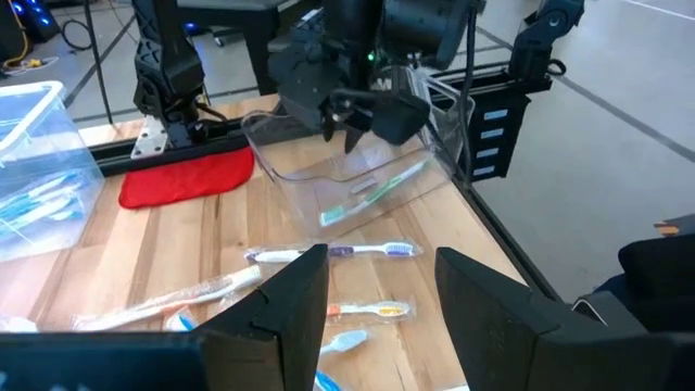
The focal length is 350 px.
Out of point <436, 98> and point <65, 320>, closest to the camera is point <65, 320>.
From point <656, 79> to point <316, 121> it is 2935mm.
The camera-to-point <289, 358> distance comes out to 66mm.
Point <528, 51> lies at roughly 593mm from the camera.
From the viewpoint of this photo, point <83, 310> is 365mm away.
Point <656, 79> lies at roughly 2300mm from the camera.
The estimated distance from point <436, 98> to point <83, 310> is 518mm.
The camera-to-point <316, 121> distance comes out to 329mm.
